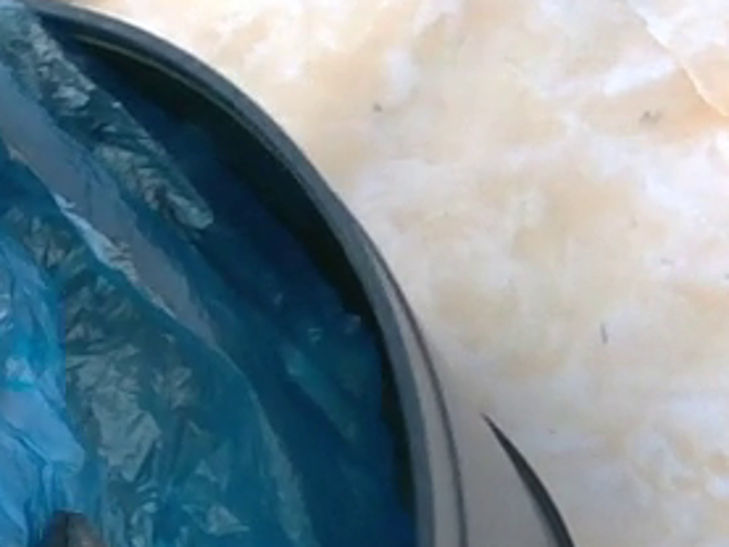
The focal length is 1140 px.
Depth check: is the point at (167, 477) in front of the point at (151, 80) from the camera's point of view? Return a boolean.
=> True
Distance from camera: which is greater, the point at (164, 248) or the point at (196, 17)?
=> The point at (196, 17).
From the camera, how far is the point at (606, 216), in cm?
=> 45.0cm.
Report the depth value at the point at (17, 416). (Unit: cm)
=> 14.4cm.
Work out how far the point at (451, 19) is from the camera's viewpoint. (Unit: cm)
=> 49.4cm.
Distance between the point at (606, 216) and the point at (151, 80) please
(Unit: cm)
=> 27.2cm.
Not the pixel distance, the real one: how far is the point at (164, 248) from the point at (17, 416), in cm?
=> 5.8cm.
